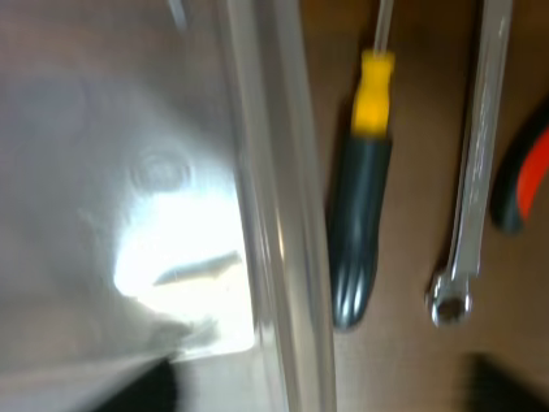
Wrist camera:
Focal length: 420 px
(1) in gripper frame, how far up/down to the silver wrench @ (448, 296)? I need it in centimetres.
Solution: down by 2.9 cm
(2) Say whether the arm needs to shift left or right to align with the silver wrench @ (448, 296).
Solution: right
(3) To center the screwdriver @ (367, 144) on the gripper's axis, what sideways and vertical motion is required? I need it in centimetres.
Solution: right by 1.5 cm / up by 4.0 cm
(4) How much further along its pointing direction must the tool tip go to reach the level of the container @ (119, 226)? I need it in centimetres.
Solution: 6.4 cm
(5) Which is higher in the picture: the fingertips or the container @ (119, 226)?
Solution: the container @ (119, 226)
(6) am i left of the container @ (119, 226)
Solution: no
